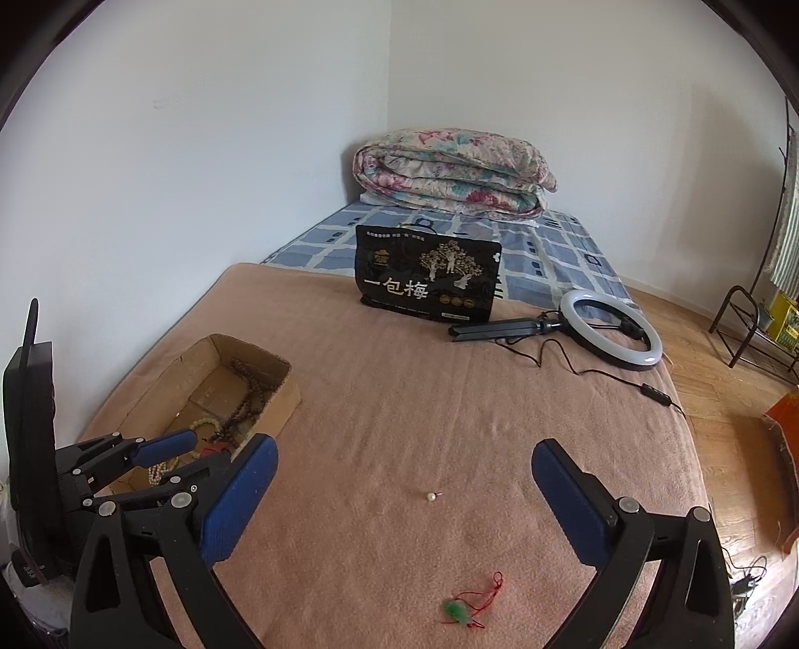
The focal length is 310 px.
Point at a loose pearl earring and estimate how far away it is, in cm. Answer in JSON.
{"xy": [431, 495], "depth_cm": 29.4}
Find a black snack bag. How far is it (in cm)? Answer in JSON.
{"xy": [427, 280], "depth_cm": 49.0}
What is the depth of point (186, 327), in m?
0.490
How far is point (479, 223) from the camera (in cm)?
99.1
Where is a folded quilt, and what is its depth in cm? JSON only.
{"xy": [450, 172], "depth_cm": 97.8}
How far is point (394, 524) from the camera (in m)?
0.273
